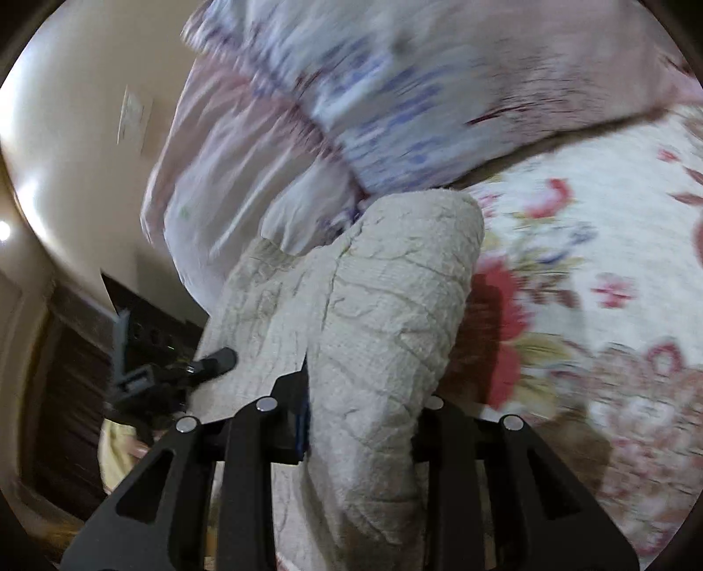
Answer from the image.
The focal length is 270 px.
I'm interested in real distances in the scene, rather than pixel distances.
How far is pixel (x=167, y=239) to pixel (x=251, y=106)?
around 31.2 cm
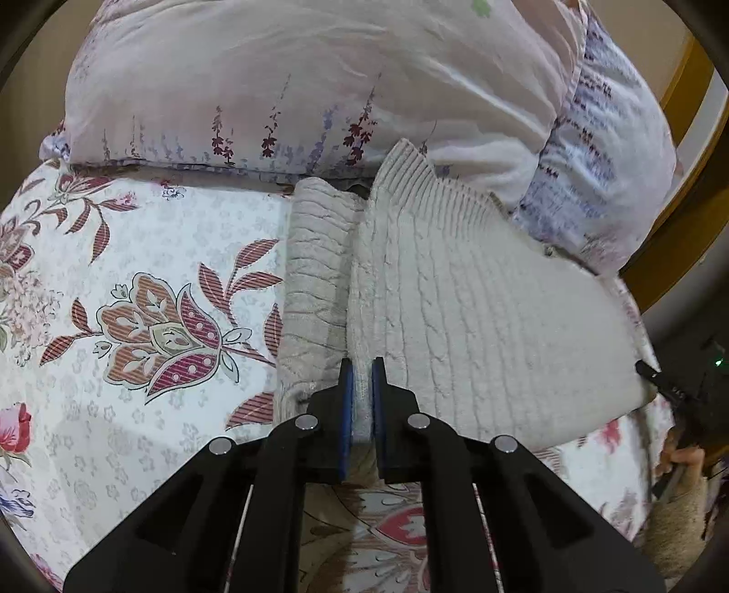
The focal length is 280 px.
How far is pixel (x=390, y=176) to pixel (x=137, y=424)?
around 22.7 cm
